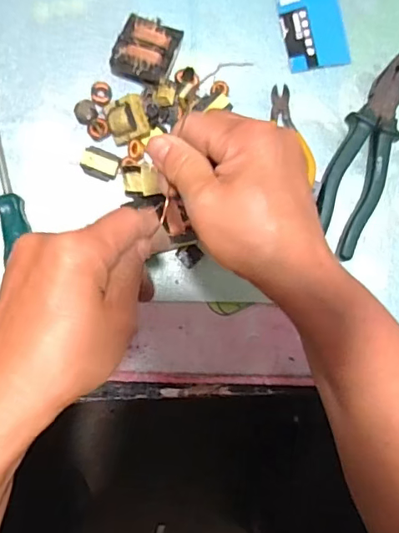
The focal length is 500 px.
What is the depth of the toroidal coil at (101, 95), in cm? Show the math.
Opposite edges: (101, 81), (101, 106)
Actual size ~ 2.3 cm
Size in the image = 106 - 81 = 25 px
Distance from the camera = focal length * actual size / size in the image = 500 * 2.3 / 25 = 46.0 cm
